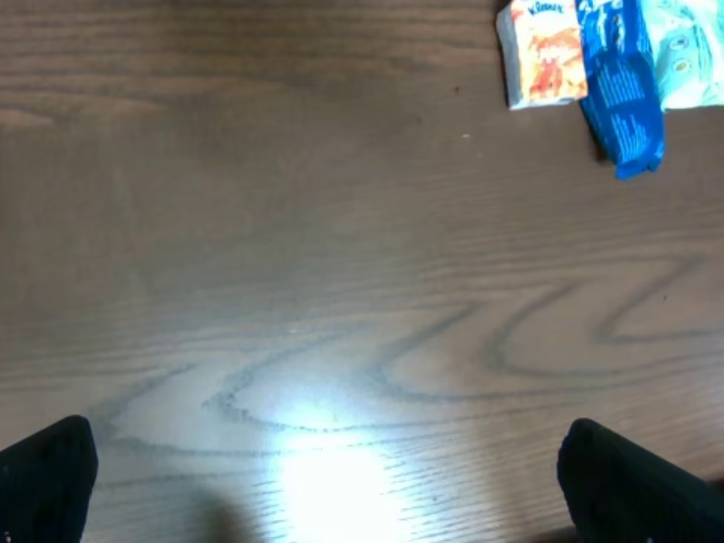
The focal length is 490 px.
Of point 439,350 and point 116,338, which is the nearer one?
point 116,338

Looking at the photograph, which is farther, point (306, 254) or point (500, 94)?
point (500, 94)

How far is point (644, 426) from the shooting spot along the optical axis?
1.411ft

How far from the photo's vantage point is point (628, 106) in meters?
0.385

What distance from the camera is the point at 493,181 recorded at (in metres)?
0.391

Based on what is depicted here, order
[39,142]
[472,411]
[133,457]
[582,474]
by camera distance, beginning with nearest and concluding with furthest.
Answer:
[582,474] < [39,142] < [133,457] < [472,411]

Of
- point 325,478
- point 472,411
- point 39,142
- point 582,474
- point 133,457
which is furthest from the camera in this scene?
point 472,411

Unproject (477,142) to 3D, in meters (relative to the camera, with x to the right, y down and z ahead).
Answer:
(0.088, -0.100, 0.386)

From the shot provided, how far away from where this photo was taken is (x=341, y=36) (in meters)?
0.359

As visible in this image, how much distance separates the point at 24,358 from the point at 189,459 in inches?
5.24

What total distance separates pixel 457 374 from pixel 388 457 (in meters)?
0.084

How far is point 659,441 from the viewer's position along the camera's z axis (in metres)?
0.434

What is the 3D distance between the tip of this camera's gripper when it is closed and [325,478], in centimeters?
30.0

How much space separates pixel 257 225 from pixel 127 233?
9.0 centimetres

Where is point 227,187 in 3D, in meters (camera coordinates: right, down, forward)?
(-0.097, -0.060, 0.343)

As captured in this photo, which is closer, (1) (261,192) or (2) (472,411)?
(1) (261,192)

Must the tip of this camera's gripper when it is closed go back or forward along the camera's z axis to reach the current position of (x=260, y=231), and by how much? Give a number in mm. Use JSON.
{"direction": "forward", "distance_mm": 255}

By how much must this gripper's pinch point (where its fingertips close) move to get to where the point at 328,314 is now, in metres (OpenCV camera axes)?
(-0.017, -0.002, 0.269)

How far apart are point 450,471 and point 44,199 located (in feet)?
1.179

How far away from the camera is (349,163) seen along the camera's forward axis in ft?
1.192

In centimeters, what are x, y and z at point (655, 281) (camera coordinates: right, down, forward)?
(24.5, 0.8, 42.8)

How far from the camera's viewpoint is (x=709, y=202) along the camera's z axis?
1.434 feet

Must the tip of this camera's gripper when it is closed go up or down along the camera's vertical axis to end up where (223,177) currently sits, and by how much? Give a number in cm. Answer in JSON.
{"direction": "up", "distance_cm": 10.1}

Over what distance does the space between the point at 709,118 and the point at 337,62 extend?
0.322 m

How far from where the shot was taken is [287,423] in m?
0.359

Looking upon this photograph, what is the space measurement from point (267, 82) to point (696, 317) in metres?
0.404

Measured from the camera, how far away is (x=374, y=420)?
0.375m
